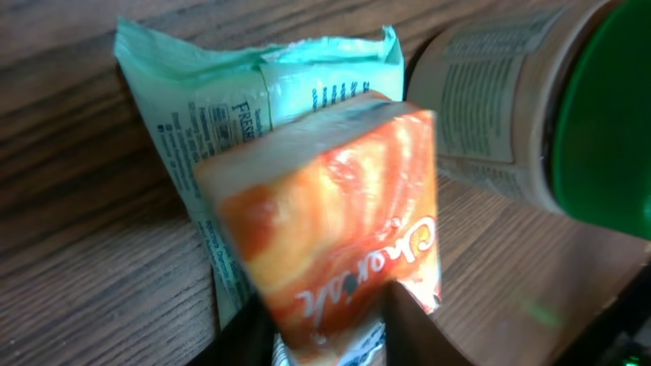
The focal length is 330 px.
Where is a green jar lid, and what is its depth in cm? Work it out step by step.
Pixel: (600, 168)
Endpoints: (600, 26), (600, 225)
Size in the image = 225 − 26 = 199 px
Physical size ≈ 5.2 cm
Depth = focal length × physical size ÷ size in the image = 330 × 5.2 ÷ 199 = 8.6 cm
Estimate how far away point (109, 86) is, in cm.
8.9
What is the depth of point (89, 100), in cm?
8.8
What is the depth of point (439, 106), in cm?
11.9
